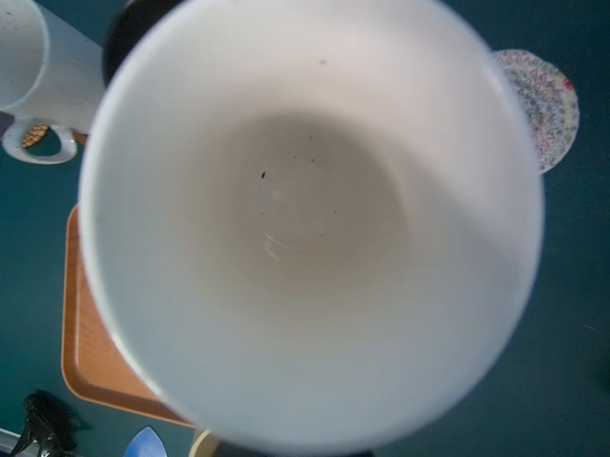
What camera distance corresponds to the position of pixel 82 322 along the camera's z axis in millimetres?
300

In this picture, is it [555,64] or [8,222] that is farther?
[8,222]

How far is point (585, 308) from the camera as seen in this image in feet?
0.798

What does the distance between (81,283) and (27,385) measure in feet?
0.511

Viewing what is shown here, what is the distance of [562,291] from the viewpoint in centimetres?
24.4

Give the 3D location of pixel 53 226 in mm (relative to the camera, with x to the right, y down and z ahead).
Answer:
(-322, -2, 302)

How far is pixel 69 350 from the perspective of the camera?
29.8cm

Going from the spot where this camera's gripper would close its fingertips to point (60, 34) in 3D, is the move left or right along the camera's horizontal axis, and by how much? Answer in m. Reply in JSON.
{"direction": "left", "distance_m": 0.193}

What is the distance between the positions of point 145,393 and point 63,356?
110mm

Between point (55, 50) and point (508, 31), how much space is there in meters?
0.388

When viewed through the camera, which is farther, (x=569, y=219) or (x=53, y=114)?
(x=569, y=219)

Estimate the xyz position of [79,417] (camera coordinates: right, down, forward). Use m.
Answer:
(-0.279, 0.218, 0.310)

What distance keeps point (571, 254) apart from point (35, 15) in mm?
497

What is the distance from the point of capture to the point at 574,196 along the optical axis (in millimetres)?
239

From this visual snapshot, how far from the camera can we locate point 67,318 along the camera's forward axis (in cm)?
29.4

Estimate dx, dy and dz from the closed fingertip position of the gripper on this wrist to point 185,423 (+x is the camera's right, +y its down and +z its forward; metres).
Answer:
(-0.126, 0.159, 0.194)

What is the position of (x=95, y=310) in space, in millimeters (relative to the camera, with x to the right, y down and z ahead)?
(-254, 93, 297)

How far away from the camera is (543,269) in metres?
0.245

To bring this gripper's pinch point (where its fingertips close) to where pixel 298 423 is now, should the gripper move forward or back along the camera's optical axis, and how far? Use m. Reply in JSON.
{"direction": "back", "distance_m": 0.045}

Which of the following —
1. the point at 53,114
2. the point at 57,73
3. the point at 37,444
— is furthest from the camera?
the point at 37,444

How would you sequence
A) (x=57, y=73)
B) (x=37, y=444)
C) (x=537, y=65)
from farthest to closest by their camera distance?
(x=37, y=444) → (x=537, y=65) → (x=57, y=73)

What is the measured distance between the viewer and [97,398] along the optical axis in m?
0.297

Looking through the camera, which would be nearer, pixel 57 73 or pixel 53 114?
pixel 57 73

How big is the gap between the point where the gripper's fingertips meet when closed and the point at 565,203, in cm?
28.1

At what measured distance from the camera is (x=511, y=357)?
252 mm

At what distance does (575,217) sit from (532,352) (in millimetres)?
116

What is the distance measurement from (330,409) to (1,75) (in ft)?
1.156
